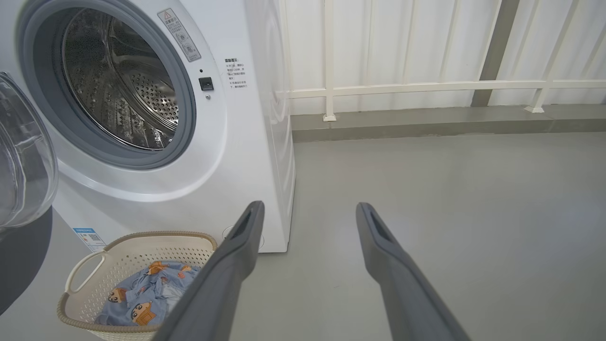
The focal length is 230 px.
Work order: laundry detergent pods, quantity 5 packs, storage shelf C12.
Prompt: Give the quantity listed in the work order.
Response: 5 packs

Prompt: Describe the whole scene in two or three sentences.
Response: A white front-loading washer stands on the left with its round door open and its metal drum visible. A beige basket with blue printed cloth inside sits on the floor in front of it. The rest of the grey floor is mostly clear, with a white railing along the back and two gripper fingers reaching in from the bottom.

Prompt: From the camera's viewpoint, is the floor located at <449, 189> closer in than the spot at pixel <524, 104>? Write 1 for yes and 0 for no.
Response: 1

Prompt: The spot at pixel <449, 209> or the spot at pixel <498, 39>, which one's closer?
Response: The spot at pixel <449, 209>, it seems.

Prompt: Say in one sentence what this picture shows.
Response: A gripper with two dark fingers is in front of an open front-loading washing machine, with a basket holding patterned blue fabric beside it on a grey floor.

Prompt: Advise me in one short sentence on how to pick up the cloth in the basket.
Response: Pinch a raised fold of the fabric and lift it slowly so it doesn't snag on the basket.

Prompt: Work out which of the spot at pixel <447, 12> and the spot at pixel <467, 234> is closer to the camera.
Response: The spot at pixel <467, 234> sits closer.

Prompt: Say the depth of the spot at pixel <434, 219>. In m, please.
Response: Close to 0.694 m.

